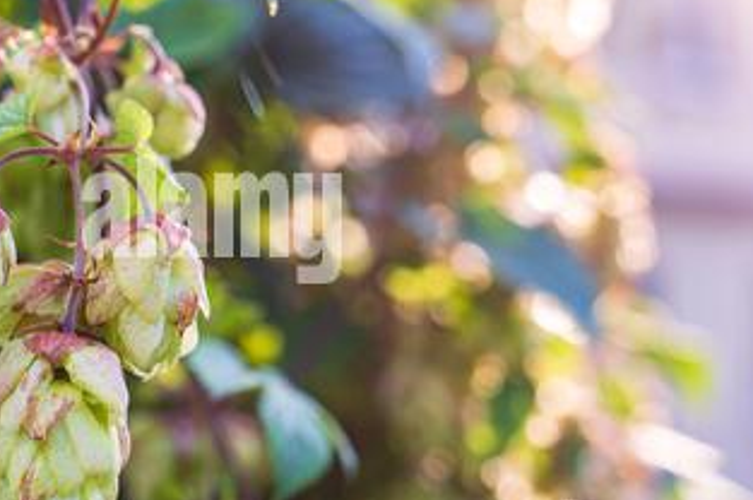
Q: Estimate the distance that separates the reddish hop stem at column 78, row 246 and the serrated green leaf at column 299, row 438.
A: Measured point to point, the reddish hop stem at column 78, row 246 and the serrated green leaf at column 299, row 438 are 12 centimetres apart.
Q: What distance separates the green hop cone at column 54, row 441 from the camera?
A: Judging by eye, the green hop cone at column 54, row 441 is 35 centimetres from the camera.
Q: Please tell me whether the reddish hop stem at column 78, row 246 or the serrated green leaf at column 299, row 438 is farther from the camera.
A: Of the reddish hop stem at column 78, row 246 and the serrated green leaf at column 299, row 438, the one sitting further away is the serrated green leaf.
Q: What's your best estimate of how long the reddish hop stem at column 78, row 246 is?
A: The longest side of the reddish hop stem at column 78, row 246 is approximately 3 centimetres.
